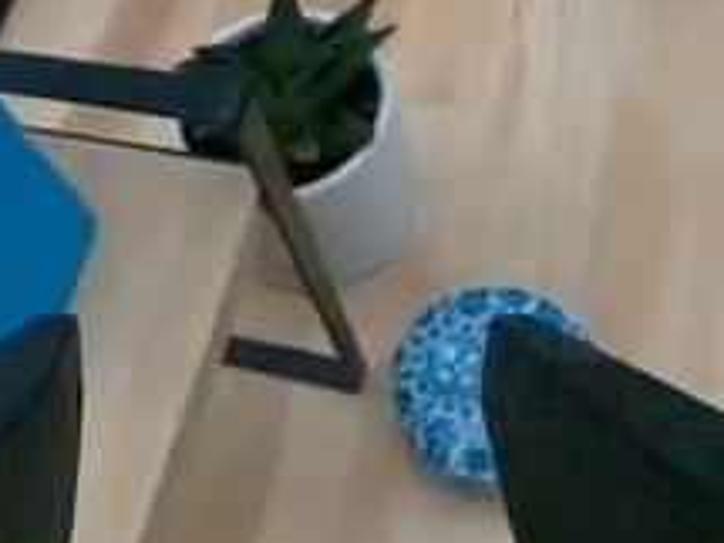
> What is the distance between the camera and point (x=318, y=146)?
340 millimetres
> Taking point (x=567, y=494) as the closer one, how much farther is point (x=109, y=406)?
144 millimetres
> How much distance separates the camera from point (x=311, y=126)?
339 millimetres
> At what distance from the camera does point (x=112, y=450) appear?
233 millimetres
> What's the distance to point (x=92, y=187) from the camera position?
261 millimetres
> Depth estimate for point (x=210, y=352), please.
244 millimetres
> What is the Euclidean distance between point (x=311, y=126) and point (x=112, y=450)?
139 millimetres
